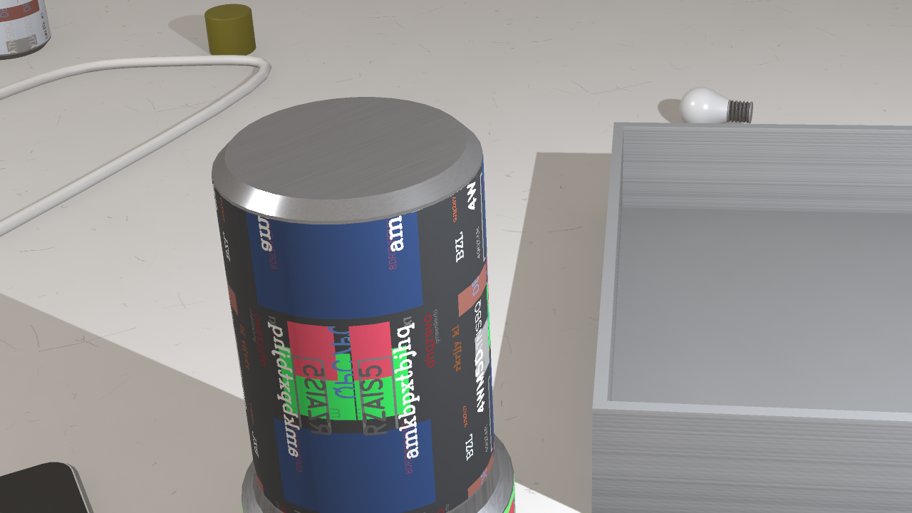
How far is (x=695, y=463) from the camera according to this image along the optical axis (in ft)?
1.433

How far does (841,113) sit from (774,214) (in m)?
0.131

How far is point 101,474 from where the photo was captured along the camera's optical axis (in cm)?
48.5

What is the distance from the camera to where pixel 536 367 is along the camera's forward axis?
532 mm

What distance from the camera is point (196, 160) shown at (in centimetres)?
71.2

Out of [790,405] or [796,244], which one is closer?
[790,405]

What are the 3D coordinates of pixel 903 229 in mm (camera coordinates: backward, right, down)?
(-608, 199, -12)

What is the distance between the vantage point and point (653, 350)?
53.2 centimetres

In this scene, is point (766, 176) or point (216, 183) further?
point (766, 176)

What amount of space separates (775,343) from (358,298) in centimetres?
23.5

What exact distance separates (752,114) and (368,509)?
395 mm

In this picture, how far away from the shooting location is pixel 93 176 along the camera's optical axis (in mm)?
688

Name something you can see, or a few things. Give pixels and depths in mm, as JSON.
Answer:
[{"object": "bulb", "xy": [712, 107], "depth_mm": 702}]

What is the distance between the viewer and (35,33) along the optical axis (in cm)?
85.5

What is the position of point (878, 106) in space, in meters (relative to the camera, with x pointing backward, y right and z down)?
(-0.733, 0.226, -0.080)

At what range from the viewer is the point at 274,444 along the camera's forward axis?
1.274 ft

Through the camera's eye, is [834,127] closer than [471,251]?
No

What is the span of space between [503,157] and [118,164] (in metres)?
0.197
